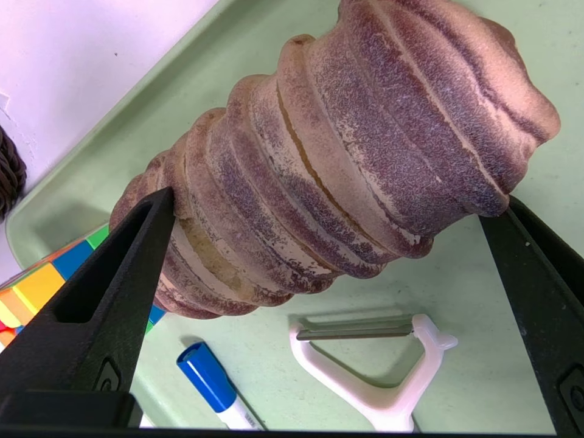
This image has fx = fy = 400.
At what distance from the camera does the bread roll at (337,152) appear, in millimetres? roughly 83 millimetres
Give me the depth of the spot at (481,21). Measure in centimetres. roughly 7.5 centimetres
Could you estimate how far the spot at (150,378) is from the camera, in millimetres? roughly 268 millimetres
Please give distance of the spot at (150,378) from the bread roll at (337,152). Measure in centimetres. roughly 24.6 centimetres
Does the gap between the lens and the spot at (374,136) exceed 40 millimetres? yes
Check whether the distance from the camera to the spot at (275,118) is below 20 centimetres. yes
